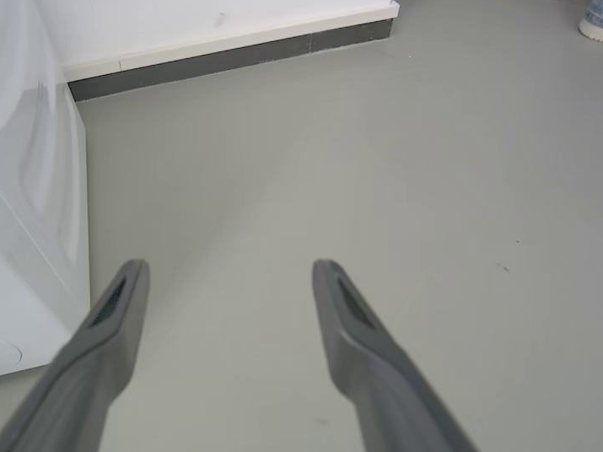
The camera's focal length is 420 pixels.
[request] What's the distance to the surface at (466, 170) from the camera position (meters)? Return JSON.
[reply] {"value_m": 0.696}
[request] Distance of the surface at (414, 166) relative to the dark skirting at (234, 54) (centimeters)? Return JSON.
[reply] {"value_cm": 43.8}
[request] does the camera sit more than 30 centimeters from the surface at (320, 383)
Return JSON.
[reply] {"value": true}
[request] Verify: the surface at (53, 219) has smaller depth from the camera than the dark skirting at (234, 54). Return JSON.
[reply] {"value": true}
